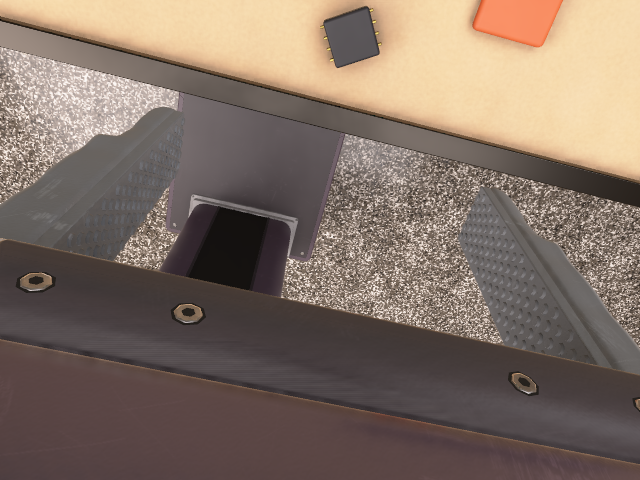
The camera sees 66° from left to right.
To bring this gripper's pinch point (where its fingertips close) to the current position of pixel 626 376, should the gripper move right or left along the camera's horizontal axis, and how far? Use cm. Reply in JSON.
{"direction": "right", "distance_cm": 4.7}

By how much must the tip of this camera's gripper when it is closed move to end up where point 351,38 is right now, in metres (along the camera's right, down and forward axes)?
(0.030, -0.191, 0.335)

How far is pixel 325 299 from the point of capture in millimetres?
1683

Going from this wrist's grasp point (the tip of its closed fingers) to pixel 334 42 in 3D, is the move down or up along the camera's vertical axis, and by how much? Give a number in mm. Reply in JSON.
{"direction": "up", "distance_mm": 187}

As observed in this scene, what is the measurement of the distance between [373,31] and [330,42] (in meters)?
0.046

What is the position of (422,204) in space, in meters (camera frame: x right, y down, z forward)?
(0.314, -0.109, 1.499)

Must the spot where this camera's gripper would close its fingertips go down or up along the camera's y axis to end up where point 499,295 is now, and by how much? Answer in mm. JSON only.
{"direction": "down", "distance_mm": 40}

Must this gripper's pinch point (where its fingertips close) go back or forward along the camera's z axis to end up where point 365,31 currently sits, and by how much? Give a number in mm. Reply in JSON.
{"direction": "forward", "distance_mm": 331}

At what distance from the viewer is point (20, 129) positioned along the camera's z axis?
1.411 meters

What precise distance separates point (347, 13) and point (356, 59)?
0.046 m

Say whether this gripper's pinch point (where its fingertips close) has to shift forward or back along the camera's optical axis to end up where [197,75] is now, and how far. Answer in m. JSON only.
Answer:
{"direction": "forward", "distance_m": 0.370}

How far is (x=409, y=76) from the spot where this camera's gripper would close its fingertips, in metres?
0.425

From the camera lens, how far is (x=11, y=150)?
1.443 metres

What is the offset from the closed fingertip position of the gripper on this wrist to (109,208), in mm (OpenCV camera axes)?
(-54, 15, -67)

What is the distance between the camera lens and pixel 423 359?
73 mm

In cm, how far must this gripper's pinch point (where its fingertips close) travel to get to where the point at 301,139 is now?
99.7

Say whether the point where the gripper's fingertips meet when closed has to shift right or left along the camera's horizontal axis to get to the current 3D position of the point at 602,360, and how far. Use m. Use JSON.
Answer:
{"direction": "right", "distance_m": 0.056}

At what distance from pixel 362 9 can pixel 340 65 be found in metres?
0.059

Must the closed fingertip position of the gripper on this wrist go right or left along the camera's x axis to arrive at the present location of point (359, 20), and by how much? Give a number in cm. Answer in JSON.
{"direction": "right", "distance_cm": 3.8}

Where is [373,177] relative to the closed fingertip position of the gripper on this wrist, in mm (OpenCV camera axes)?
(156, -163, 1275)
